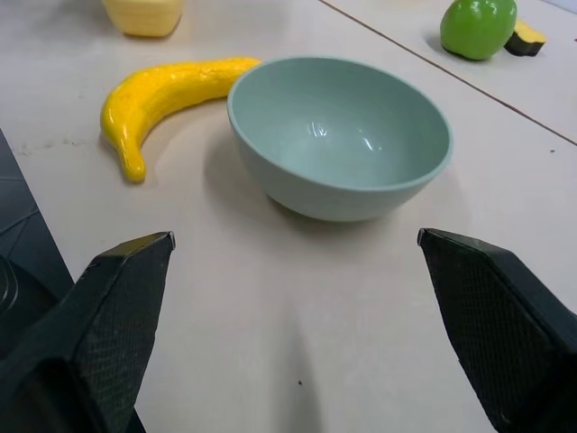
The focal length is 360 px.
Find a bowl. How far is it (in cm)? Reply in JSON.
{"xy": [338, 135], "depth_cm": 26.5}
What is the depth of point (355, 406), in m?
0.16
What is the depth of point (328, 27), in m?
0.42
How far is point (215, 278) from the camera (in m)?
0.20
